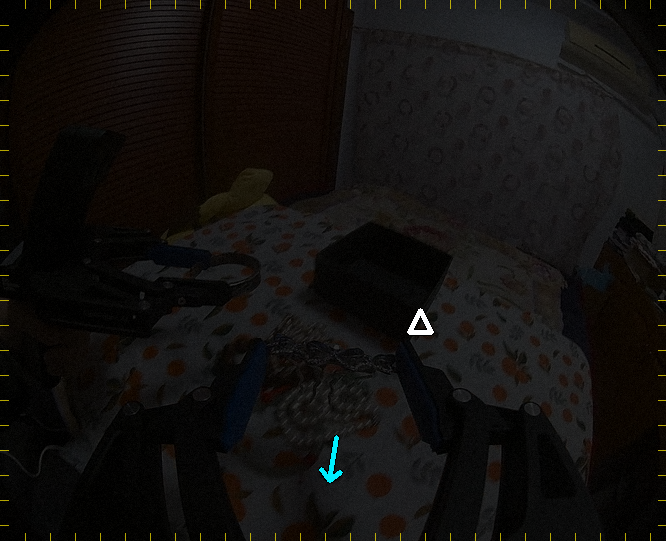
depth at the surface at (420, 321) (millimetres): 266
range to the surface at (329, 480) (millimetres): 150
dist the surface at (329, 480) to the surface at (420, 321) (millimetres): 184
